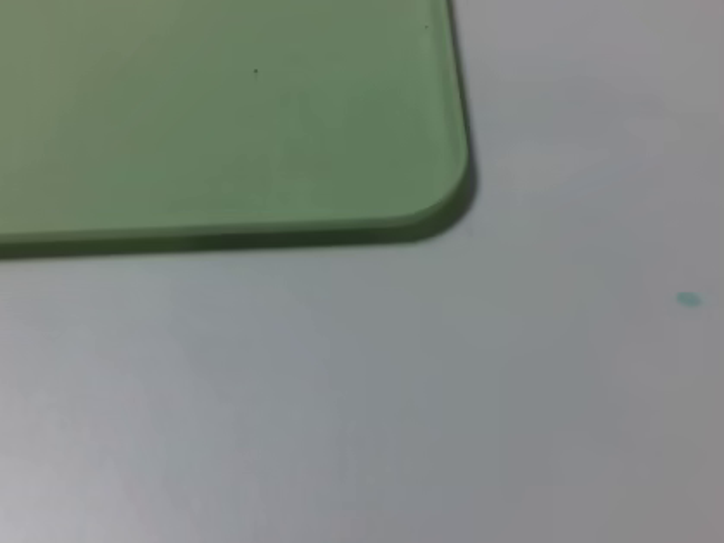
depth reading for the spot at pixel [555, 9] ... 46cm.
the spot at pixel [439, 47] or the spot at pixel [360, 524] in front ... The spot at pixel [360, 524].
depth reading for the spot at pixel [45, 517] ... 35cm.
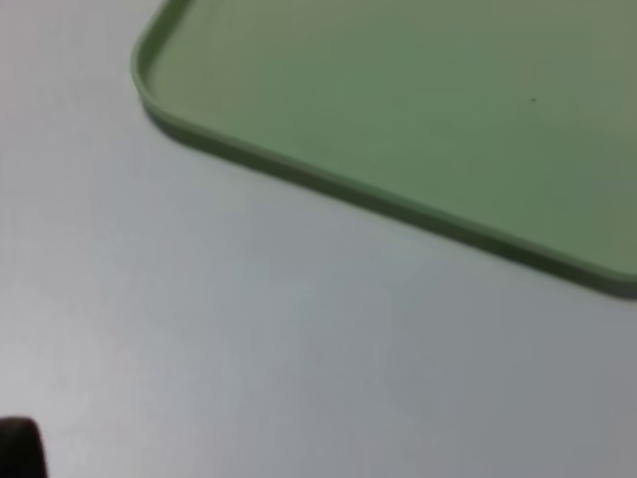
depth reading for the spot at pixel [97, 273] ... 39cm.
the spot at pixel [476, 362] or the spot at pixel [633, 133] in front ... The spot at pixel [476, 362].
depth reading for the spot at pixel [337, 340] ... 38cm.
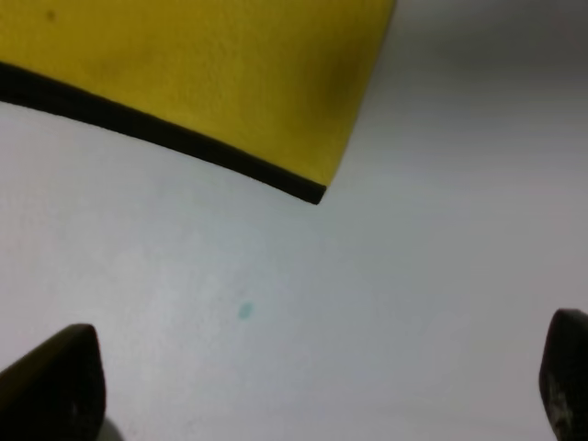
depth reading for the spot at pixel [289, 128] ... 26cm.
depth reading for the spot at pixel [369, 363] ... 28cm.
